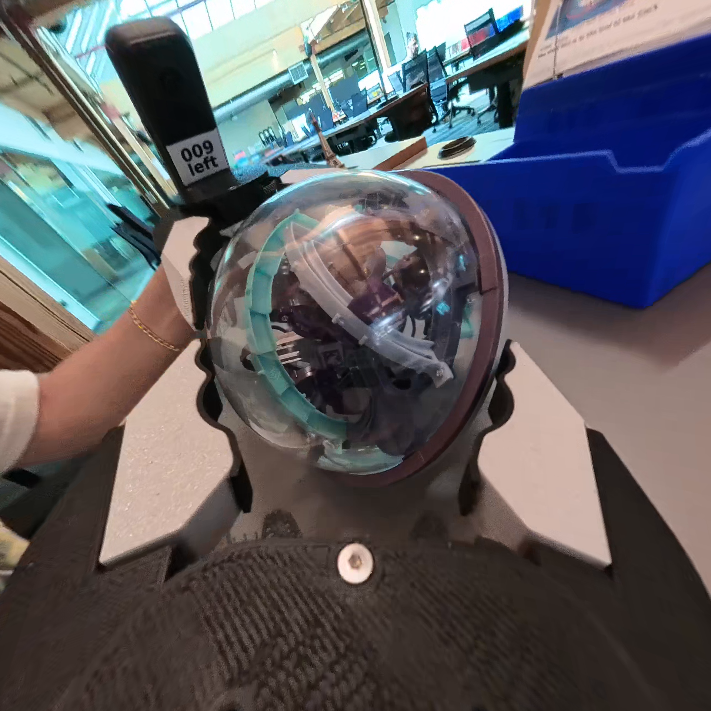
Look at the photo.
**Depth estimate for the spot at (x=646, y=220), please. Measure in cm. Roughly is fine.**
16 cm or so.

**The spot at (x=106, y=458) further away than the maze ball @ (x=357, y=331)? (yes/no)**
No

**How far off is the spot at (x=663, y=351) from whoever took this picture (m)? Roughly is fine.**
Looks like 0.17 m.

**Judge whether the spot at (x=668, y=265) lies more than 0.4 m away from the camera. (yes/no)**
No

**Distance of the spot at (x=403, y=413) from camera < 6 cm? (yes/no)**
No

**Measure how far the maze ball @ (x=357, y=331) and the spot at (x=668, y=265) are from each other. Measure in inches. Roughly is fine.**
About 8 in apart.

